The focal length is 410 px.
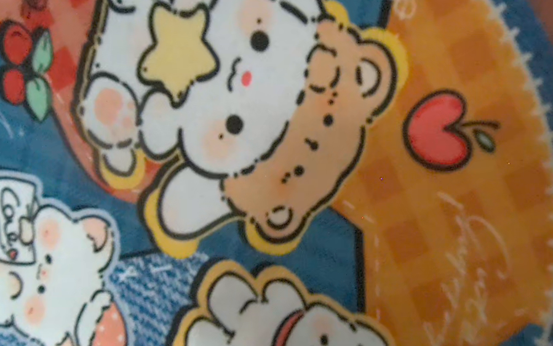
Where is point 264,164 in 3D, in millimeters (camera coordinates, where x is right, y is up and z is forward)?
(-2, 2, 105)

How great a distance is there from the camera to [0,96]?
0.426 ft

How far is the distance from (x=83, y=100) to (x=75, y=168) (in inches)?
0.70

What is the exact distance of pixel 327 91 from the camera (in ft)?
0.319

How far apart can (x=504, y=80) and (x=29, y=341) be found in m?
0.148

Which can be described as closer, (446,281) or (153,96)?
(446,281)

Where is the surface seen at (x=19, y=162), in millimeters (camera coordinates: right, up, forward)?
(-70, 3, 130)

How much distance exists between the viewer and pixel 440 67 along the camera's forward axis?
0.288 ft

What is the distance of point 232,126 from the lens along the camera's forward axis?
4.21 inches

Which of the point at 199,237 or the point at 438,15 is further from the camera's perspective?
the point at 199,237

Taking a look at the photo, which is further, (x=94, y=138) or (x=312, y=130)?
(x=94, y=138)

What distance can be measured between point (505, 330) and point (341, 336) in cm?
3.9

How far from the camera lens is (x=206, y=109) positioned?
109 mm

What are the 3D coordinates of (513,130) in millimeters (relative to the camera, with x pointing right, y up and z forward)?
(53, 9, 84)

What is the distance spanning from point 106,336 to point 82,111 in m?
0.059

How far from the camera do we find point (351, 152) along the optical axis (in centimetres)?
9.7

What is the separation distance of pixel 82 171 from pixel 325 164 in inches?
2.67

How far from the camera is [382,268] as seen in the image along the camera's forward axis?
98mm

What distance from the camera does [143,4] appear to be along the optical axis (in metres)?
0.111

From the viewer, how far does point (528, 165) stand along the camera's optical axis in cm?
8.4

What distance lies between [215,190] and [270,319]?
3.4 centimetres
